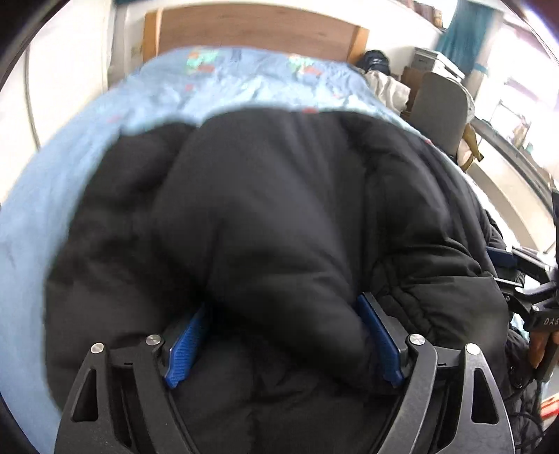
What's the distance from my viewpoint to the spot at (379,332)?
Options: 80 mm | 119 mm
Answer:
80 mm
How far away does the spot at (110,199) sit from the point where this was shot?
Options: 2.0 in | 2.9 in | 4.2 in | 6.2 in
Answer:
4.2 in
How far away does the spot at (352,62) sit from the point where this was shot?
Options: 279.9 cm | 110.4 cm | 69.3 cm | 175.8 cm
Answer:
110.4 cm
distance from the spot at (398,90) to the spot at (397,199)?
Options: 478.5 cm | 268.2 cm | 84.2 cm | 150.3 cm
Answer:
150.3 cm
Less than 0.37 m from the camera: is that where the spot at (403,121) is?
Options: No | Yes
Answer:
No
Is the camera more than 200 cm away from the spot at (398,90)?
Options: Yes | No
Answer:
No
